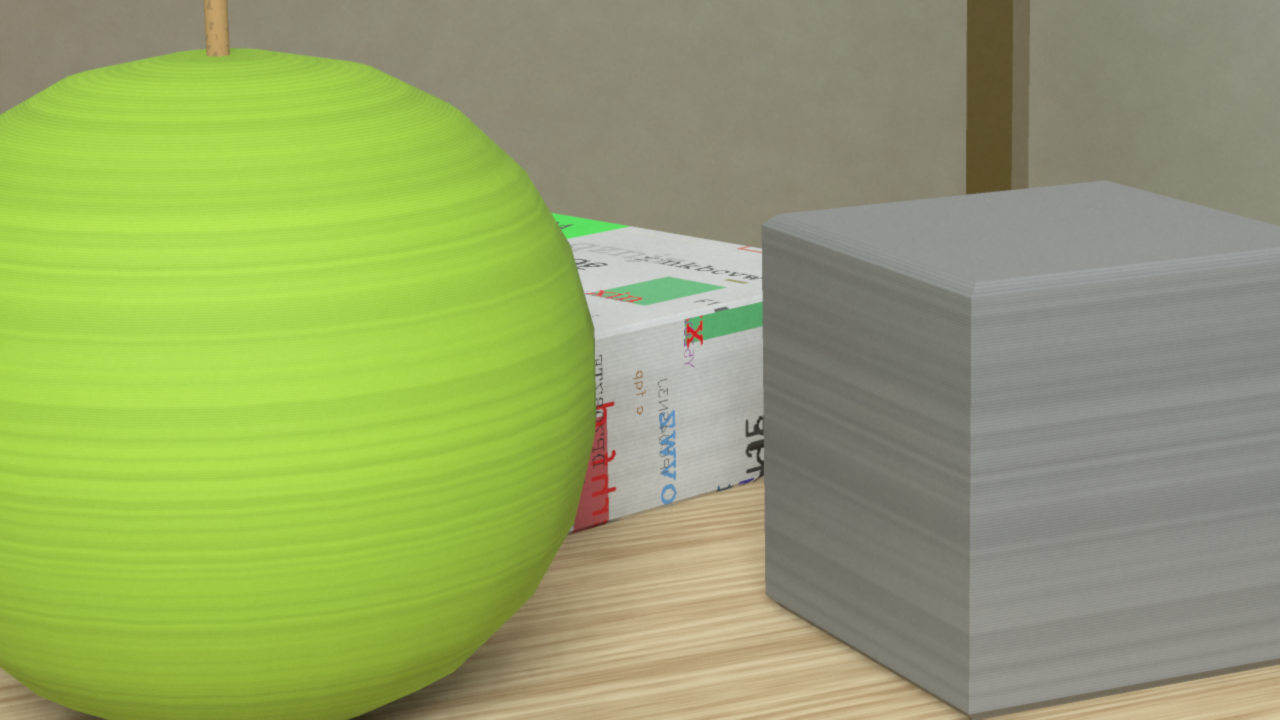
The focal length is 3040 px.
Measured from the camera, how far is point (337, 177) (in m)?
0.30

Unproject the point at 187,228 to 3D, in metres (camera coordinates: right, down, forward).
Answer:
(-0.044, -0.013, 0.298)

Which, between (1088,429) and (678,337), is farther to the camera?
(678,337)

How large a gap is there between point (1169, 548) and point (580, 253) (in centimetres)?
14.3

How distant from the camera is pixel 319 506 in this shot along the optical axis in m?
0.30

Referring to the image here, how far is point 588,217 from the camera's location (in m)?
4.33

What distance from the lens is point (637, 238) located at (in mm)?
469

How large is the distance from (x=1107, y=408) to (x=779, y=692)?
0.05 meters

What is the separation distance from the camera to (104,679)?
12.18 inches

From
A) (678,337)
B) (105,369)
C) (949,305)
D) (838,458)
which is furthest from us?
(678,337)

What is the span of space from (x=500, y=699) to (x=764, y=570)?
0.06m

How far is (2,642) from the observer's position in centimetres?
31.3

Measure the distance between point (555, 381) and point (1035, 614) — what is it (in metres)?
0.06

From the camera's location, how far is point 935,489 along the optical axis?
332 mm

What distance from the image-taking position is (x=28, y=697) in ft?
1.14

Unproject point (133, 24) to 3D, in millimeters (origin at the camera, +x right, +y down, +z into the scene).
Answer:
(-746, -494, 4478)

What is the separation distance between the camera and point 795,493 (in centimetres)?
36.4

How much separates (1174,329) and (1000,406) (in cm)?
2.3

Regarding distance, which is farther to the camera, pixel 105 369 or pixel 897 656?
pixel 897 656

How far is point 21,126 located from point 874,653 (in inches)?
4.46

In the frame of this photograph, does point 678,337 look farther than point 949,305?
Yes

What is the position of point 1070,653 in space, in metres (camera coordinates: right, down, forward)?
(0.047, 0.032, 0.335)

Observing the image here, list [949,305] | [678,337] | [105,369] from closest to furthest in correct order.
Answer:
[105,369]
[949,305]
[678,337]
